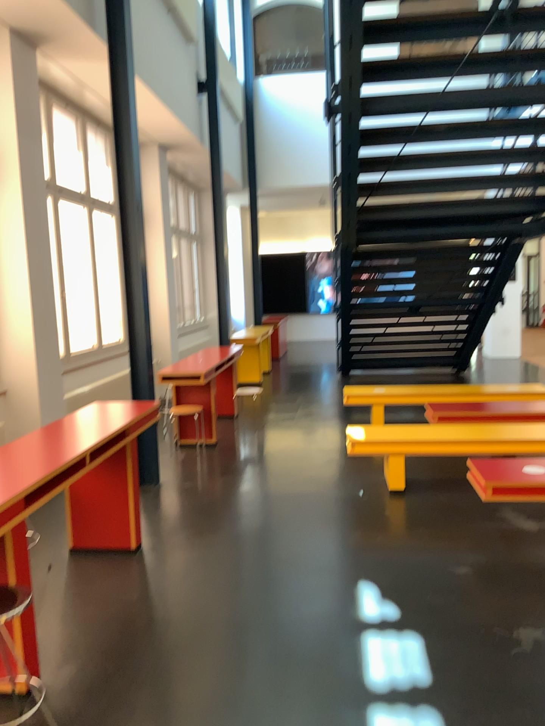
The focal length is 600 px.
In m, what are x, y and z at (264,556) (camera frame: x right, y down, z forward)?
(-0.05, 1.25, 3.76)

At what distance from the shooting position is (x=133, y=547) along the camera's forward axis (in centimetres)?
392

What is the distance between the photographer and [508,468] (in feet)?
13.4

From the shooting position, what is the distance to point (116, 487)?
392 centimetres

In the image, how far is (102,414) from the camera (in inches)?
142

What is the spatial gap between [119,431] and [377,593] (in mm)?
1700

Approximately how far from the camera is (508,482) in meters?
4.03

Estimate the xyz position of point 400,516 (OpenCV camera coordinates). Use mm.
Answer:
(914, 1143, 4285)

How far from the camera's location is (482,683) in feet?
8.26

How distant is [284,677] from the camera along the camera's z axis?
2.60 meters

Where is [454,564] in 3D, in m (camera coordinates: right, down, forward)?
(1.08, 1.23, 3.56)

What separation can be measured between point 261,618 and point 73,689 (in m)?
0.93

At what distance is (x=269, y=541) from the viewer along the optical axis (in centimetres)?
396

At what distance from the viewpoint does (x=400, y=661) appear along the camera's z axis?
2684mm

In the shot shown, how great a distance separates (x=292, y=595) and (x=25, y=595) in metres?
1.37

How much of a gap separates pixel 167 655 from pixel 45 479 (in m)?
0.98
